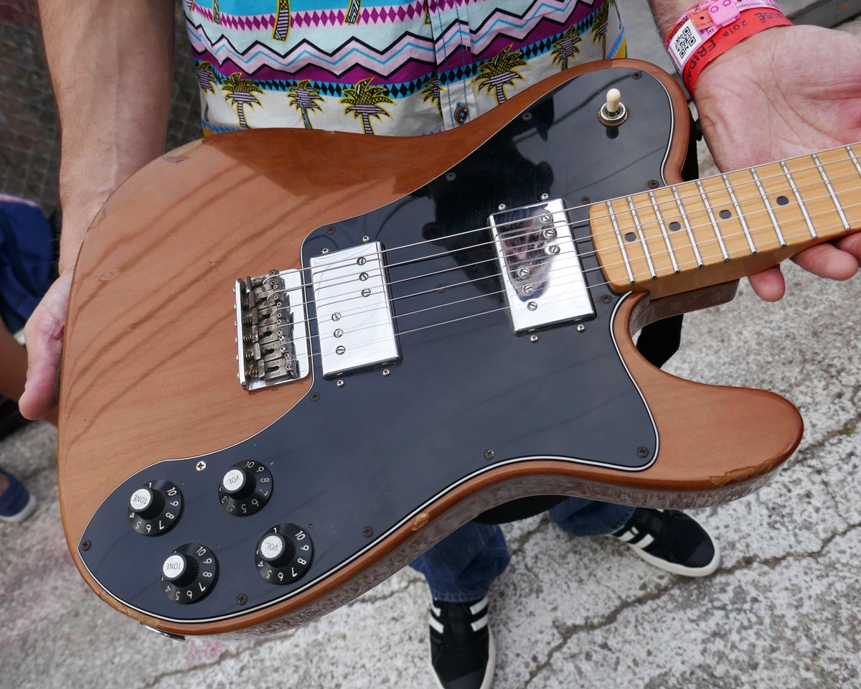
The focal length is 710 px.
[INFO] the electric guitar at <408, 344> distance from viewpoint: 0.427 meters
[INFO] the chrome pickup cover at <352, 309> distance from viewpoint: 0.441 meters
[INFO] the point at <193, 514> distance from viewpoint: 0.408 meters
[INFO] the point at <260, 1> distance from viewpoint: 0.440 meters
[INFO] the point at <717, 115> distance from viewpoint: 0.475 meters
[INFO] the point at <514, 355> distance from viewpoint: 0.412 meters
